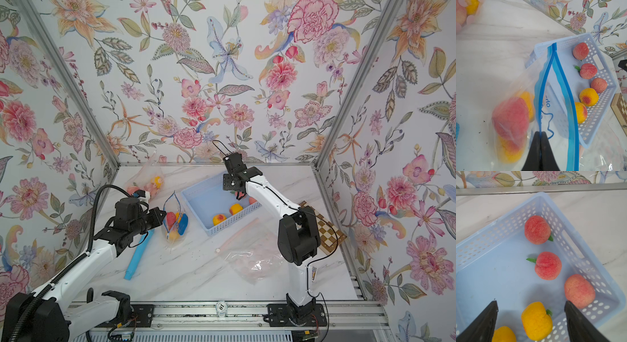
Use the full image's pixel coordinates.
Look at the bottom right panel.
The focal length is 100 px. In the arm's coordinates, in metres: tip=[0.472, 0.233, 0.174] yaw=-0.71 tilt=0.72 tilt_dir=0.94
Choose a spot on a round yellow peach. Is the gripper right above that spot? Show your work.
Round yellow peach: pixel (536, 320)
Spot straight below the gripper: (534, 290)
Gap right in the image ≈ 0.004 m
Gap up in the image ≈ -0.045 m
Image right, in the arm's axes = (cos(yaw), sin(yaw)) = (cos(-0.71), sin(-0.71)) = (0.758, -0.652)
Image up, in the arm's axes = (-sin(yaw), cos(yaw)) = (0.652, 0.758)
Move = gap right * image right + gap up * image up = 0.004 * (0.758, -0.652) + (-0.045) * (0.652, 0.758) = (-0.026, -0.037) m
Goal = tip + move = (0.472, 0.233) + (-0.026, -0.037) = (0.446, 0.196) m
Length of the move = sqrt((-0.026)^2 + (-0.037)^2) = 0.045 m
Lined up (within 0.02 m)? 0.045 >= 0.02, so no
